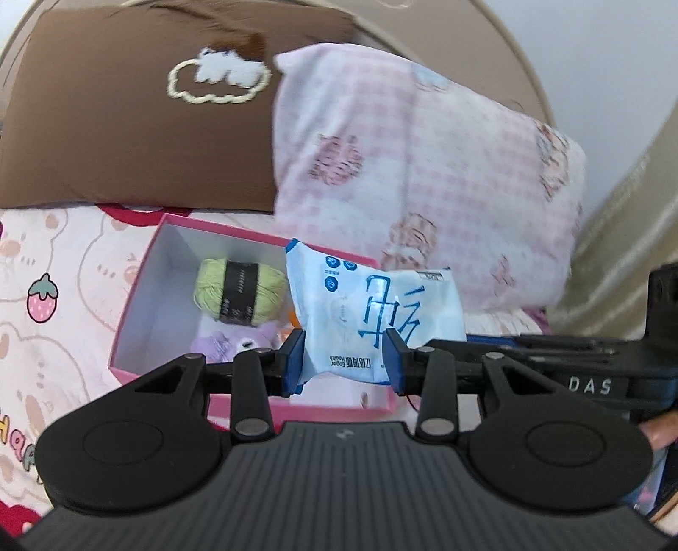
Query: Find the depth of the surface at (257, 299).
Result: ~14.8 in
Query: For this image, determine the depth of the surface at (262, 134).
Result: ~16.7 in
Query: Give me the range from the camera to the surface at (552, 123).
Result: ~20.4 in
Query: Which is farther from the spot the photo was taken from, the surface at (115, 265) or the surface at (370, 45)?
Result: the surface at (370, 45)
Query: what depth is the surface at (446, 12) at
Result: ~15.5 in
